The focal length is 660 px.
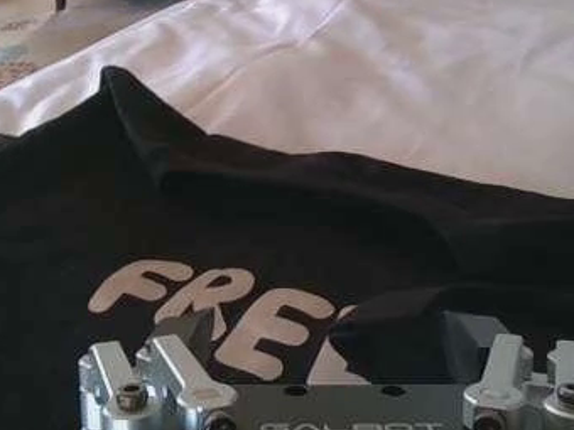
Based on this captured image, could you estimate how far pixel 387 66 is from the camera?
559 mm

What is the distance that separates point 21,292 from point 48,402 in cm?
7.7

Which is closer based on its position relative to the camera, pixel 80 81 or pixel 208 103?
pixel 208 103

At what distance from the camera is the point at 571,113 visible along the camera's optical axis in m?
0.441

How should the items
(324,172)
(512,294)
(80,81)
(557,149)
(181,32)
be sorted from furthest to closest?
(181,32) → (80,81) → (557,149) → (324,172) → (512,294)

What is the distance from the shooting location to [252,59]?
0.590 metres

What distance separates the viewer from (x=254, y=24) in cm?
74.8

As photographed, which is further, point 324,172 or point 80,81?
point 80,81

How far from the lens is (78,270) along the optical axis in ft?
1.110

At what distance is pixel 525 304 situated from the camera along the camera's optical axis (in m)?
0.262

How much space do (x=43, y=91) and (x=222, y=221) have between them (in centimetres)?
35.6

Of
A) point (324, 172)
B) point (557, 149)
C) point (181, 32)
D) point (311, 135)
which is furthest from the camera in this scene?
point (181, 32)

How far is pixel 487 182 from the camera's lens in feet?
1.272

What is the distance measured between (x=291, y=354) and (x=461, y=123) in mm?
244

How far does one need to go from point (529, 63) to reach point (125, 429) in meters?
0.486

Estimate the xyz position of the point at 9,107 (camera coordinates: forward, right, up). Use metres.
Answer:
(0.614, -0.259, 0.102)

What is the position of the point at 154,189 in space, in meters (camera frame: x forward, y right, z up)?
(0.401, -0.080, 0.016)

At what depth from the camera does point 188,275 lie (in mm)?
330

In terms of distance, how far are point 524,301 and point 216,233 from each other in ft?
0.545

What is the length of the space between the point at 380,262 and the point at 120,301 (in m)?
0.125

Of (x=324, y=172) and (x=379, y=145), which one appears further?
(x=379, y=145)

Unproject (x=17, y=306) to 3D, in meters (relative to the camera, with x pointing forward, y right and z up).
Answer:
(0.318, -0.128, -0.043)

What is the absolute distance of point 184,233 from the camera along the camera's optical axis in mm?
363
